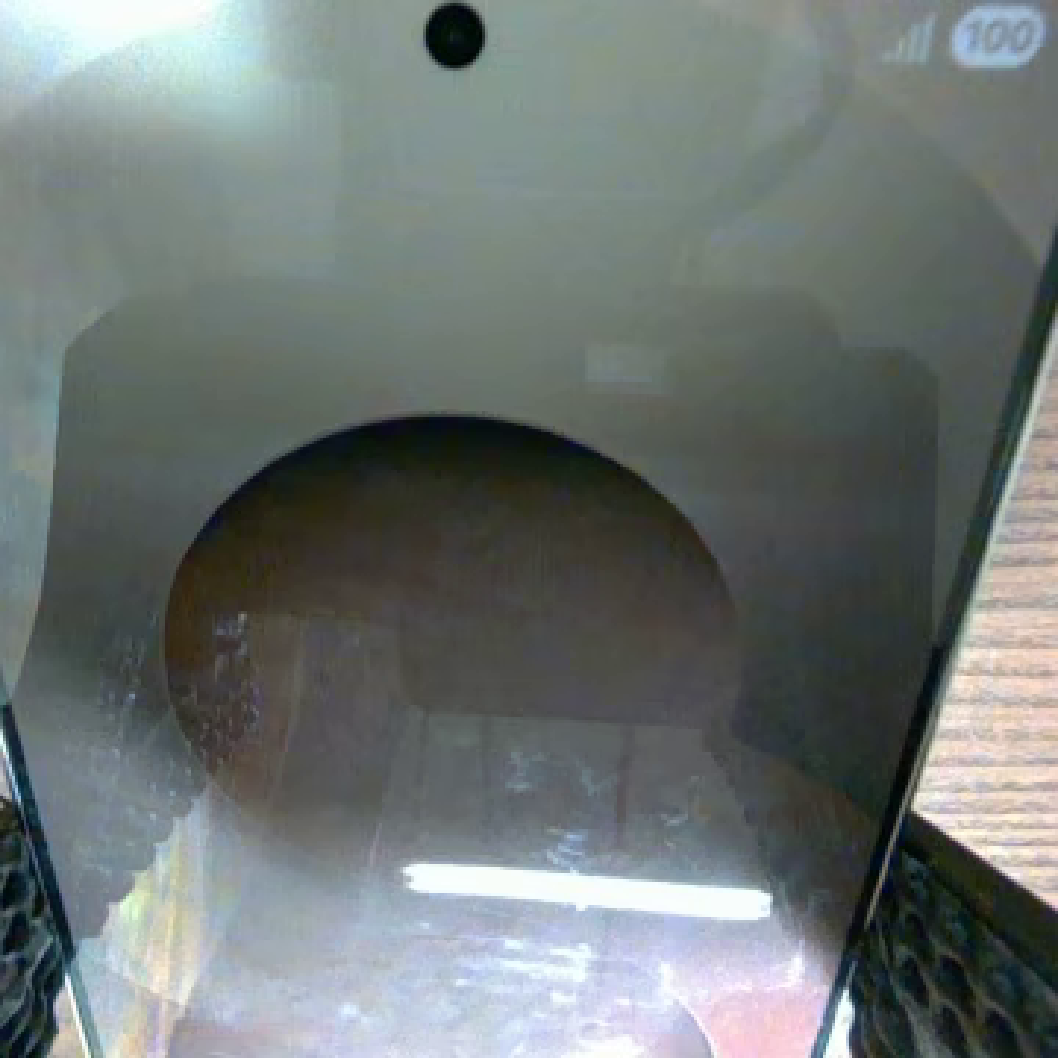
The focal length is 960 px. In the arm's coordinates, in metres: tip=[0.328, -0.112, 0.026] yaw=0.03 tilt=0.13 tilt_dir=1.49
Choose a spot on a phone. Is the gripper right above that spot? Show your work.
Phone: at (471, 333)
Spot straight below the gripper: (428, 867)
Offset right in the image ≈ 0.003 m
Offset up in the image ≈ 0.054 m
Image right, in the arm's axes = (cos(yaw), sin(yaw)) = (cos(0.03), sin(0.03)) = (1.000, 0.030)
Image up, in the arm's axes = (-sin(yaw), cos(yaw)) = (-0.030, 1.000)
Move = offset right · image right + offset up · image up = 0.003 · (1.000, 0.030) + 0.054 · (-0.030, 1.000) = (0.001, 0.054) m
Target = tip + move = (0.328, -0.112) + (0.001, 0.054) = (0.329, -0.058) m
Distance to move = √(0.001² + 0.054²) = 0.054 m
Lined up (within 0.02 m)? 0.054 ≥ 0.02, so no
